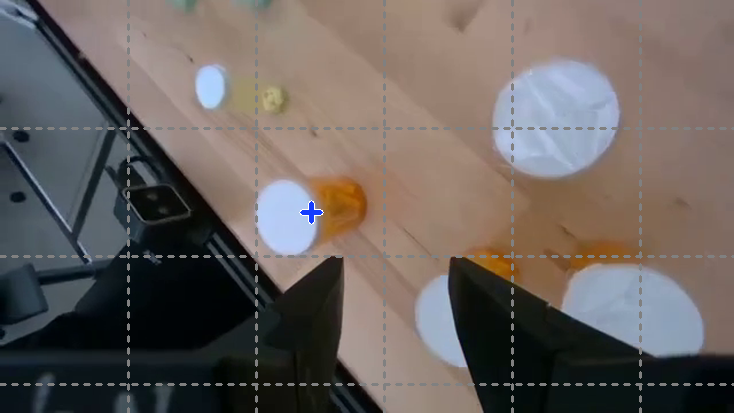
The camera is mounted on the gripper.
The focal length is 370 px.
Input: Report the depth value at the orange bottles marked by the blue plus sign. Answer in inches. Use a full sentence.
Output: Measured from the camera, the orange bottles marked by the blue plus sign is 8 in away.
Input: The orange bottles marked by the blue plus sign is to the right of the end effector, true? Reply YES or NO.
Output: NO.
